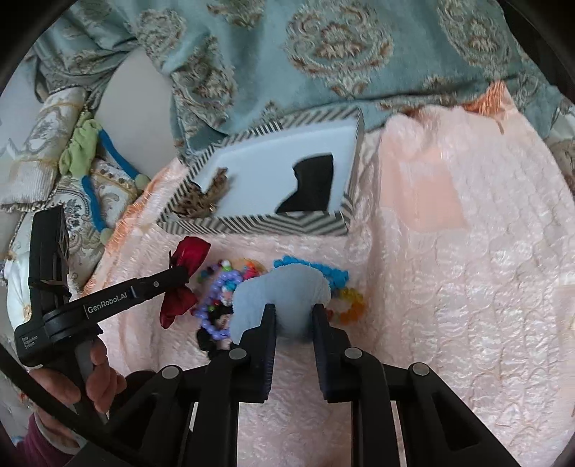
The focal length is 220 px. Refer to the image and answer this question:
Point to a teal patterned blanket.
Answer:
[323, 54]

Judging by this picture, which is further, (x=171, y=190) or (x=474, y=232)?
(x=171, y=190)

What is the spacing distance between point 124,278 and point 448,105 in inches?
24.65

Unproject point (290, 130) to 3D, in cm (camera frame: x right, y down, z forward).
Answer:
(0.1, -22.5, 35.6)

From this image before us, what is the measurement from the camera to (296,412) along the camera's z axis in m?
0.13

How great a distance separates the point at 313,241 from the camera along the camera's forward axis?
224mm

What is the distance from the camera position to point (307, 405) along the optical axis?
0.432ft

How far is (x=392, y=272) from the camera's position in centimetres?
14.8

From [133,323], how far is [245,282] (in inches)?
10.38

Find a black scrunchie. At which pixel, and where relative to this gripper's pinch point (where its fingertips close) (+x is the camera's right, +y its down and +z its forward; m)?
(212, 341), offset (-0.073, 0.044, 0.057)

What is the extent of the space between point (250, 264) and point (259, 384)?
0.15 metres

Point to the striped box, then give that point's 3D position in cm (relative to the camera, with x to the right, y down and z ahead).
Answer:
(259, 225), at (-3.3, -3.2, 23.8)

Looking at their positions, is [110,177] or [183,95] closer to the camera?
[183,95]

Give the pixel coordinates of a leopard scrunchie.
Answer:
(201,201)

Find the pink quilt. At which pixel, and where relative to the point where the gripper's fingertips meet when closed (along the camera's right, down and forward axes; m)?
(467, 269), offset (0.143, -0.024, 0.008)

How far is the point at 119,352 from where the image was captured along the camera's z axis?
25.7cm

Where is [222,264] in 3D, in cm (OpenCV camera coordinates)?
(-8.0, 1.1, 25.5)

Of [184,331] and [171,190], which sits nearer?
[184,331]

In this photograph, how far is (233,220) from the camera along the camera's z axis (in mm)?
244

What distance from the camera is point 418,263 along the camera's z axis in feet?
0.52

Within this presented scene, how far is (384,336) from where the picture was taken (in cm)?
13.8
